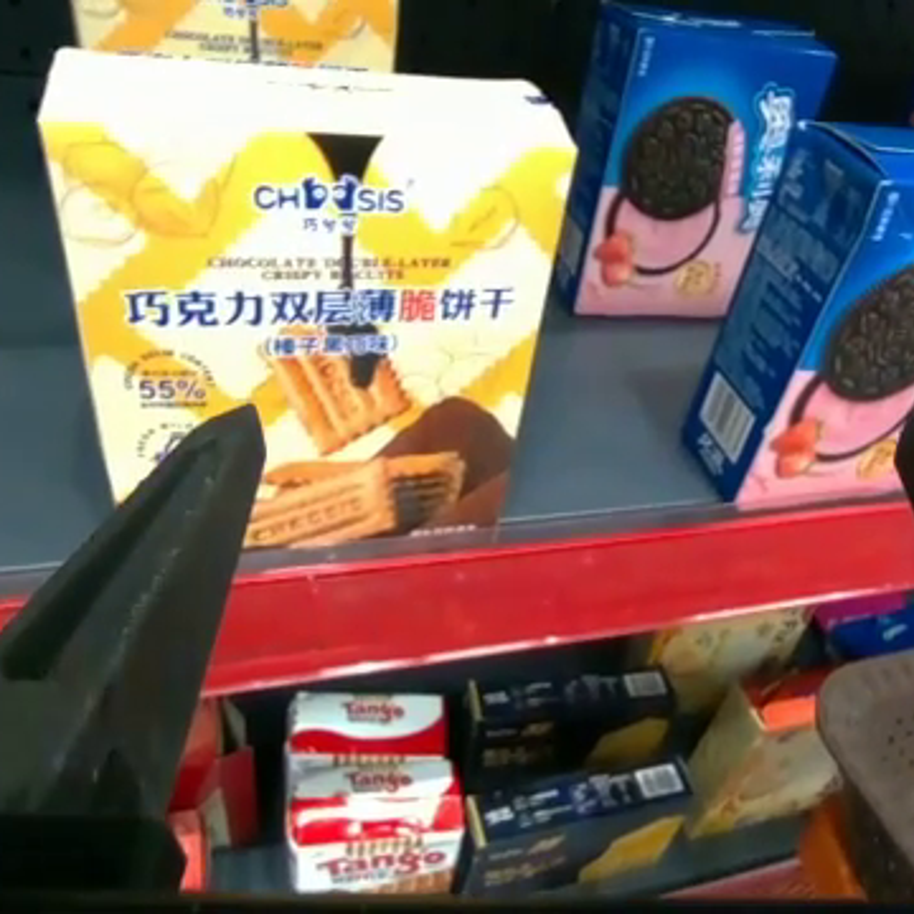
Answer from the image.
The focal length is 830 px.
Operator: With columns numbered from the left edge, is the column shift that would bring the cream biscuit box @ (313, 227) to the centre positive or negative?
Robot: positive
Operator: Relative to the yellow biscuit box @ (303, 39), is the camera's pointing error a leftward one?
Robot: no
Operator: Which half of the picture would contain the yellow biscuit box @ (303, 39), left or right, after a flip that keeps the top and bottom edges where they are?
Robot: right
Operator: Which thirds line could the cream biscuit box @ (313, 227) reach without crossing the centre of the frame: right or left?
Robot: left
